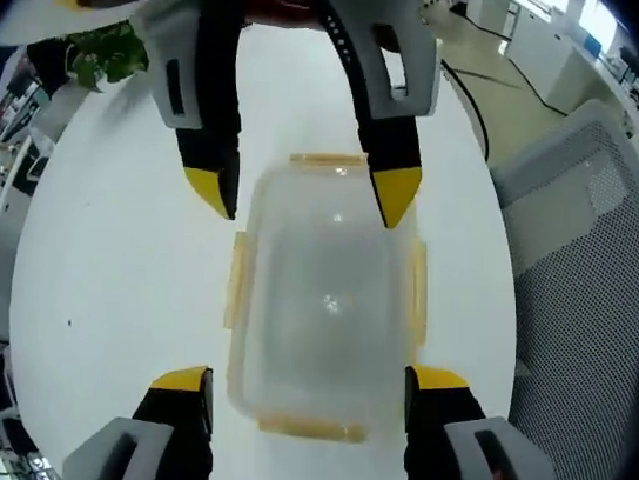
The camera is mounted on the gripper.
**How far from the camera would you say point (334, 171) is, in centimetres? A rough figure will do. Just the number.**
25

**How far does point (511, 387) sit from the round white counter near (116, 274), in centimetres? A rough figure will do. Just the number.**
47

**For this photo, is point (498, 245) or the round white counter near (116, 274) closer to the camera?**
point (498, 245)

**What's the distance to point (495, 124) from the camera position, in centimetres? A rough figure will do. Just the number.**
123

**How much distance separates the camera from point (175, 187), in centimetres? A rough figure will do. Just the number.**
27

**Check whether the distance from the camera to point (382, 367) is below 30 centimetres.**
Yes

